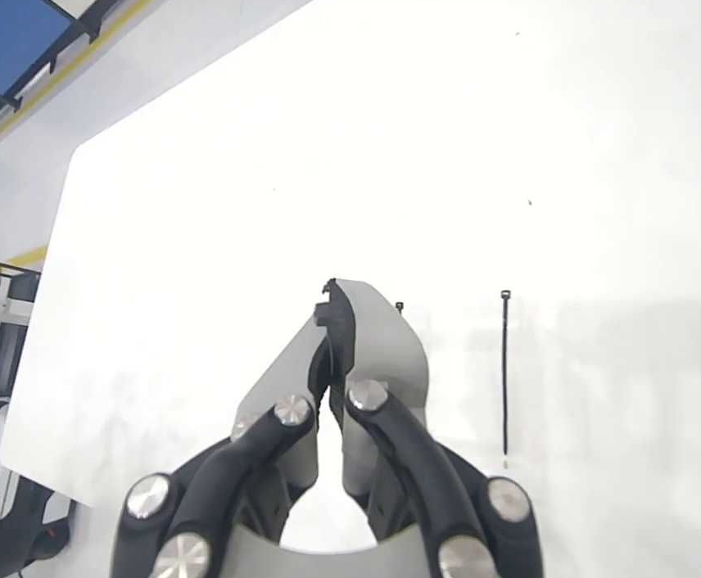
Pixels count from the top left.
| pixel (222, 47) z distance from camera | 170.3 centimeters |
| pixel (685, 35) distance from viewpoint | 23.7 centimeters |
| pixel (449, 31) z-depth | 32.6 centimeters |
